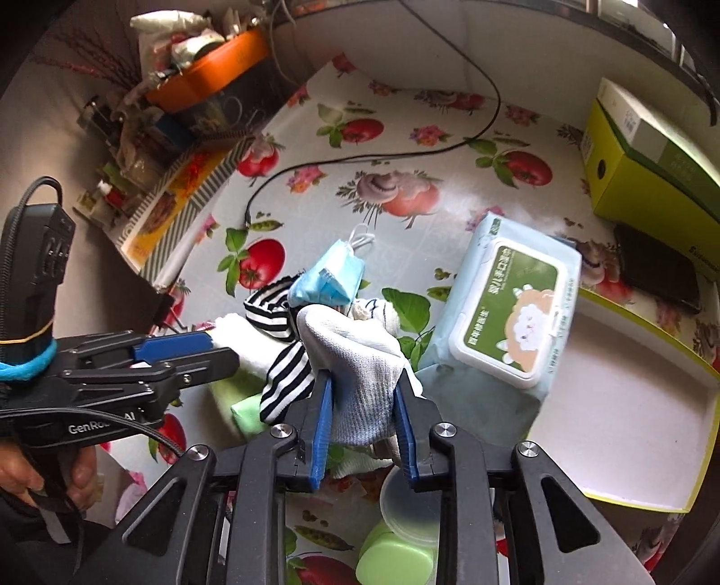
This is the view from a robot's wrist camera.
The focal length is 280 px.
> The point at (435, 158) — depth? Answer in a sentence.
The camera sees the point at (435, 158) at a depth of 30.6 centimetres.
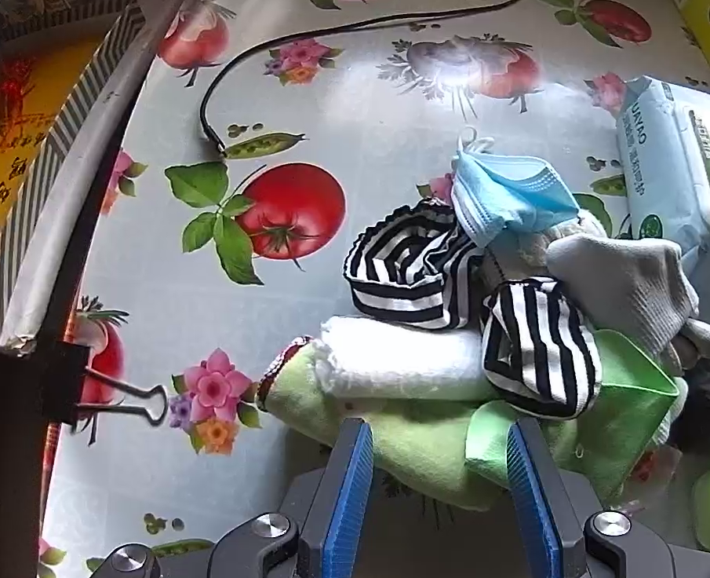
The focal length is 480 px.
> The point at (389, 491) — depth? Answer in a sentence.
The camera sees the point at (389, 491) at a depth of 23.0 centimetres.
